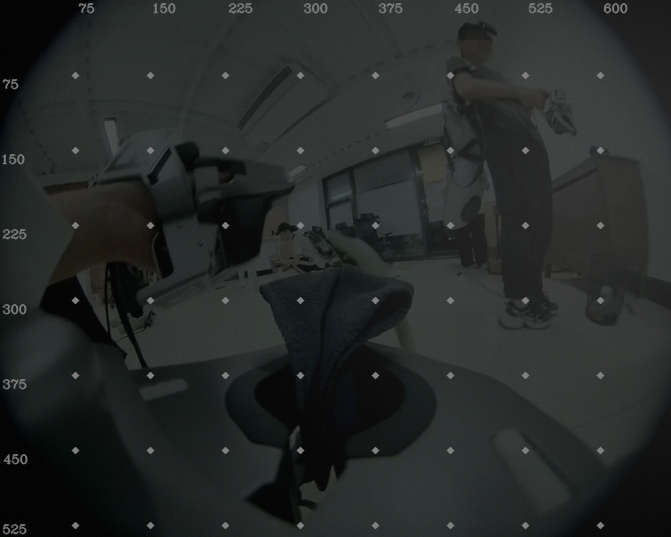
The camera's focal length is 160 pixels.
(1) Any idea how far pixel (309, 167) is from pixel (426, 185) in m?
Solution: 3.01
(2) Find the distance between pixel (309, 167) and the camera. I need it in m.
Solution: 3.97
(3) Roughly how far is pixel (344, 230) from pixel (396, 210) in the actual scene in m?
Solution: 1.34
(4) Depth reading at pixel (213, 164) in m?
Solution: 0.11
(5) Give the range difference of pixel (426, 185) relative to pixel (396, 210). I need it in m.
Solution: -0.48
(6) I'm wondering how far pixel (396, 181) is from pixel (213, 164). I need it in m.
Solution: 3.88
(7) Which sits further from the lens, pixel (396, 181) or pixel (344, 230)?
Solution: pixel (344, 230)
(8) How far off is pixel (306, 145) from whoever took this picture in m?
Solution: 3.06
